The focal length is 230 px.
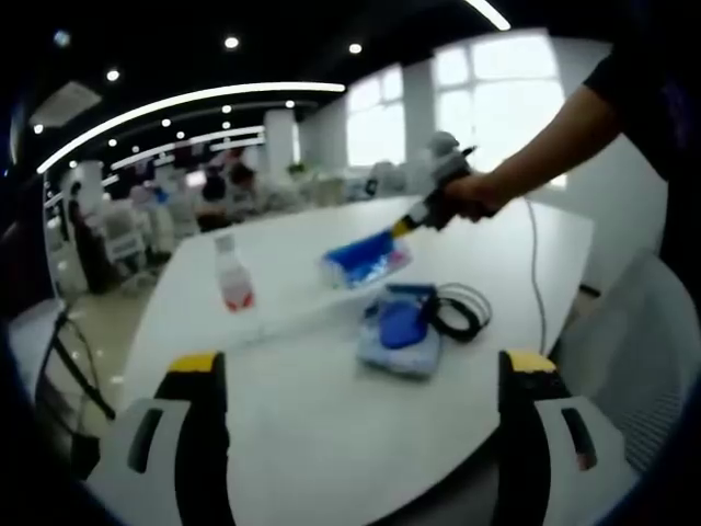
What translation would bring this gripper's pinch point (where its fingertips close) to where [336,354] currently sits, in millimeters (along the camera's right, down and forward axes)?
(-30, 88, 187)

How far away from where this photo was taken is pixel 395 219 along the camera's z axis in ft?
3.260

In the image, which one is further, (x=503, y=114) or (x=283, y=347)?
(x=503, y=114)

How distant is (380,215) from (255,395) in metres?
0.944

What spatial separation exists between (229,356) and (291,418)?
0.496 ft

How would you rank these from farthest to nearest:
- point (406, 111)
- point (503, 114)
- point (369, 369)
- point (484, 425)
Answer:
point (406, 111) → point (503, 114) → point (369, 369) → point (484, 425)

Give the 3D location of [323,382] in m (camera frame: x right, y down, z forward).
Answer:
(-0.046, 0.160, 0.263)

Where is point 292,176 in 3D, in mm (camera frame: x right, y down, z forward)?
(-1101, -1327, 3589)

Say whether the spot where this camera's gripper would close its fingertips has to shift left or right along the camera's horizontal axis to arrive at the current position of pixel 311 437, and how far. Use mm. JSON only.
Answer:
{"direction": "left", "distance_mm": 48}

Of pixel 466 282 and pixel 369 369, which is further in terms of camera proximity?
pixel 466 282

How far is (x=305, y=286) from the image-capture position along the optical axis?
1.617 ft

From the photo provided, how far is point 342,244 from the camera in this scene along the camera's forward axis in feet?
2.381

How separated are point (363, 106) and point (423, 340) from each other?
15.321ft

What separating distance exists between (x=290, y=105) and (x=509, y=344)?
21.083 feet

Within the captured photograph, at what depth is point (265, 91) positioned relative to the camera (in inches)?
158.64

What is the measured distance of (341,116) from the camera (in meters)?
4.551

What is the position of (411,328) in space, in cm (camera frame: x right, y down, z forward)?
(7.9, 10.8, 33.9)

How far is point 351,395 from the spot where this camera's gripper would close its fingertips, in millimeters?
167

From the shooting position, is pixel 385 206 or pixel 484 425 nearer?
pixel 484 425

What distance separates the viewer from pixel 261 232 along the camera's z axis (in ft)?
2.969

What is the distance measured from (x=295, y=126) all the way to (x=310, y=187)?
305.2 cm

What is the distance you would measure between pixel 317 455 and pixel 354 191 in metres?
3.219

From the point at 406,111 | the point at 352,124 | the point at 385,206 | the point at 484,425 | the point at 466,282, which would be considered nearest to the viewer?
the point at 484,425

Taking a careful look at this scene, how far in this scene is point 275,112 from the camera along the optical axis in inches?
189.97

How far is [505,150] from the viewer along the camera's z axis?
2013 millimetres

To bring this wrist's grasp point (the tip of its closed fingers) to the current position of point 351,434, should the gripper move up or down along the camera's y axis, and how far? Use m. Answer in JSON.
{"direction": "down", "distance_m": 0.137}

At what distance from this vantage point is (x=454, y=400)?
223mm
